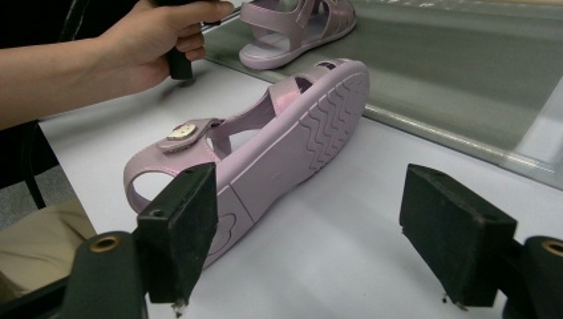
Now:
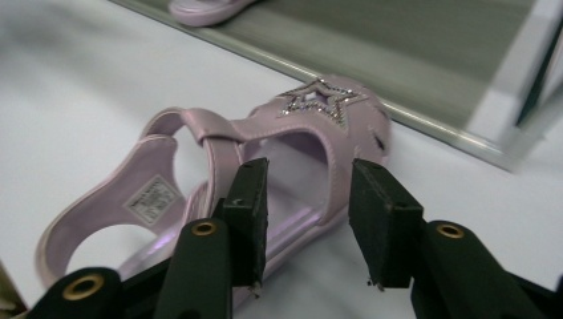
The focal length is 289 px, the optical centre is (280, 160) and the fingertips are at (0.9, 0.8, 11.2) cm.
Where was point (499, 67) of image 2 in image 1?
[550, 97]
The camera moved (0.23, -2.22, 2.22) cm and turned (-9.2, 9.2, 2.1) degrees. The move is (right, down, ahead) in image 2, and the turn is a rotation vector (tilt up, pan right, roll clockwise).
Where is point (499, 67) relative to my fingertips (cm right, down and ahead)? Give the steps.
Same point in image 1: (550, 97)
Lens distortion: small
With the camera's turn undone = (550, 97) rotated by (9.2, -9.2, -2.1) degrees = (481, 49)
Disparity in x = 481 - 499 = -18 px
Pixels from centre = 481 - 280 = 201 px
Depth = (focal length * move right - pixels from centre * move ahead) / disparity = (289 * 0.23 - 201 * 2.22) / (-18) = (66.47 - 446.22) / (-18) = -379.75 / (-18) = 21.1 cm
Right of the camera ≈ 16.2 cm
Down from the camera ≈ -6.9 cm
Offset = (right, down, depth) - fingertips = (16.2, -6.9, 21.1) - (0.9, 0.8, 11.2) = (15.3, -7.7, 9.9) cm
Between the fingers? no
